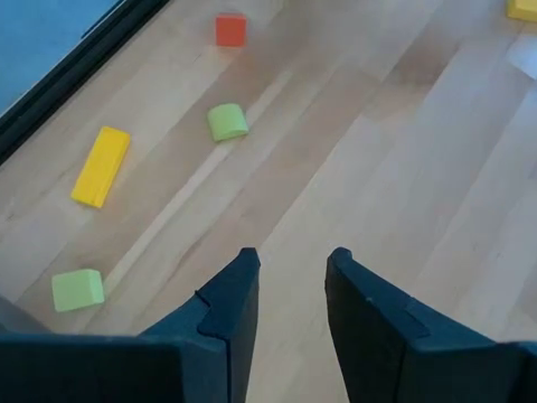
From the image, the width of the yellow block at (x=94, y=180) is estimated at 2.8 centimeters.
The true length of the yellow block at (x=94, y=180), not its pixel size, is 7.5 centimeters.
